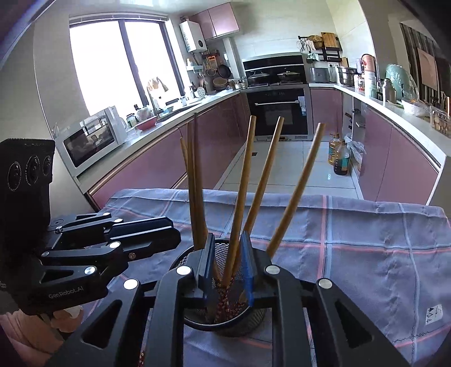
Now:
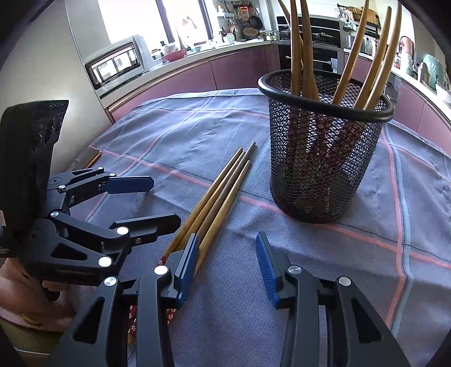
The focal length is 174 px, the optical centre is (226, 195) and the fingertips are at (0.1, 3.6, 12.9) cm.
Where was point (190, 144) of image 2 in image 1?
[152, 264]
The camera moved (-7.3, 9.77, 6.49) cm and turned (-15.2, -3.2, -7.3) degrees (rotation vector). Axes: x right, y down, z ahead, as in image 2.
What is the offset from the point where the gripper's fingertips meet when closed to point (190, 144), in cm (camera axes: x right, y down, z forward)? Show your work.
Same point in image 1: (152, 264)
Lens distortion: too large to triangulate
Depth by eye ≈ 22.2 cm
Right of the camera ≈ -4.9 cm
Down from the camera ≈ -6.9 cm
From the fingertips = (right, down, depth) − fingertips = (-4.9, -6.9, 22.2) − (0.1, 3.6, 12.9) = (-5.0, -10.5, 9.3) cm
Is that point where the fingertips would close? no
